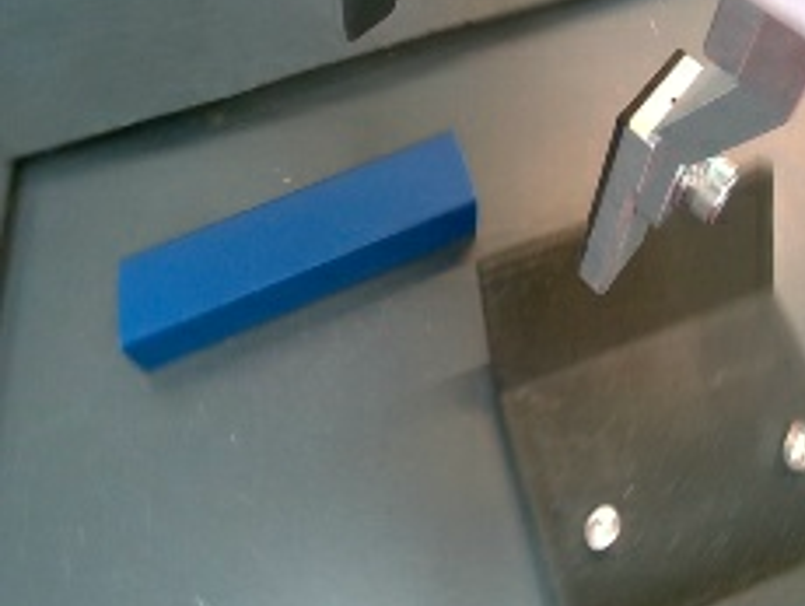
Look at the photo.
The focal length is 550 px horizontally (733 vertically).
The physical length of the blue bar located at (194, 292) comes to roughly 14.6 cm.
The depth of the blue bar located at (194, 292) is 21.8 cm.
